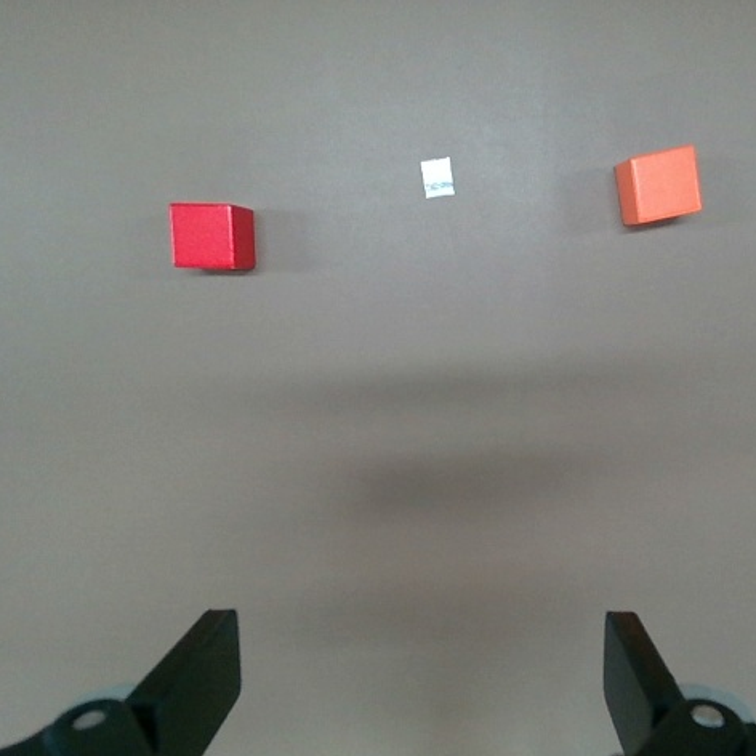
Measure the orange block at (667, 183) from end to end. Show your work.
True size: about 5.9 cm
Edges: (619, 194), (697, 177)
Apparent size = sqrt((697 - 619)^2 + (194 - 177)^2) = 80 px
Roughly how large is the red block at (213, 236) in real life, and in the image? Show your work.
True size: about 6.1 cm
Edges: (172, 236), (253, 236)
Apparent size = 253 - 172 = 81 px
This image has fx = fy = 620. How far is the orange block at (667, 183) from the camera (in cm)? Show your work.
Depth = focal length * true size / apparent size = 620 * 5.9 / 80 = 45.7 cm
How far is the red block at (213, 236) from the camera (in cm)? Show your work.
Depth = focal length * true size / apparent size = 620 * 6.1 / 81 = 46.7 cm
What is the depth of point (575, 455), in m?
0.565
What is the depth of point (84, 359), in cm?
54.3
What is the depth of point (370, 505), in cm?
57.5
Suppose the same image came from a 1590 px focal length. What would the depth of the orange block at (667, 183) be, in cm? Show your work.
Depth = focal length * true size / apparent size = 1590 * 5.9 / 80 = 117.3 cm
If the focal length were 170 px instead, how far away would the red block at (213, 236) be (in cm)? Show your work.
Depth = focal length * true size / apparent size = 170 * 6.1 / 81 = 12.8 cm
